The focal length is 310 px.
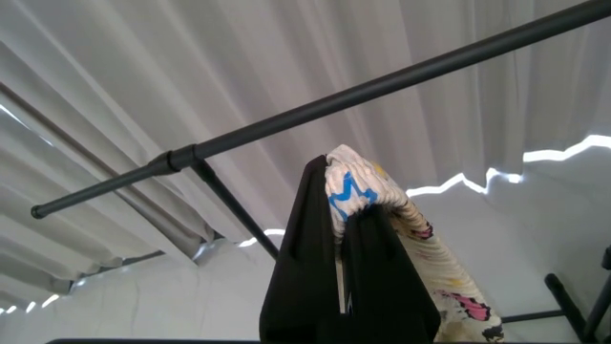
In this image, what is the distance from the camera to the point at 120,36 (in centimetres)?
98.9

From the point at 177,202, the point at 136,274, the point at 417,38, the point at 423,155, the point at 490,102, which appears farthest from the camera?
the point at 136,274

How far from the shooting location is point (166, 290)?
5.831ft

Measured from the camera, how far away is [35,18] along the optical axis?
94.6 cm

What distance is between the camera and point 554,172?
135.9 cm

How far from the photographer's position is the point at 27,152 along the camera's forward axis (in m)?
1.289

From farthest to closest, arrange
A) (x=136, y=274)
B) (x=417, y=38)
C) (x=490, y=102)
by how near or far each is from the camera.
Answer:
1. (x=136, y=274)
2. (x=490, y=102)
3. (x=417, y=38)

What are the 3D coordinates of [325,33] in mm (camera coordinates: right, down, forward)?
(67, -464, 1015)

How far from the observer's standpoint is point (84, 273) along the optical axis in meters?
2.082

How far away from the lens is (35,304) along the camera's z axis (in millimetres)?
2158

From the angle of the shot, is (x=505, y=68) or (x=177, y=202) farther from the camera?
(x=177, y=202)

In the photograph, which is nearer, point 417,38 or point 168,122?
point 417,38

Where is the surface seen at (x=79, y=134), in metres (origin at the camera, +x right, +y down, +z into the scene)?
(-0.934, -0.170, 1.270)

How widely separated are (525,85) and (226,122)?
113.1cm

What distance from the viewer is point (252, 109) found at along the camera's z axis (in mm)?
1206

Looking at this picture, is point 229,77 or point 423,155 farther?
point 423,155

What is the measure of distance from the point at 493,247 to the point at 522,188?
12.88 inches

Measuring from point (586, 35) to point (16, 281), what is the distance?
10.157ft

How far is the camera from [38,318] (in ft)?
6.759

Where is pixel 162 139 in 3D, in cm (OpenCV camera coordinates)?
(-59.0, -15.0, 128.1)

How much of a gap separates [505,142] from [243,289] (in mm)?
1403

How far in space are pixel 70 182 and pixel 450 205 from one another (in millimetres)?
1779

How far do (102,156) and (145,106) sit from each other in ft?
1.240
